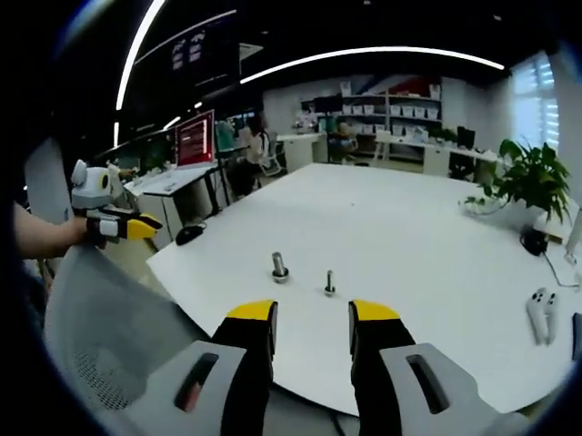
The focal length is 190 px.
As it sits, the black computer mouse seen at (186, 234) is 2.8 centimetres tall.
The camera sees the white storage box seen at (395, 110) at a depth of 430.7 centimetres.
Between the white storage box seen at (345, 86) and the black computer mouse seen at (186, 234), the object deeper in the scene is the white storage box.
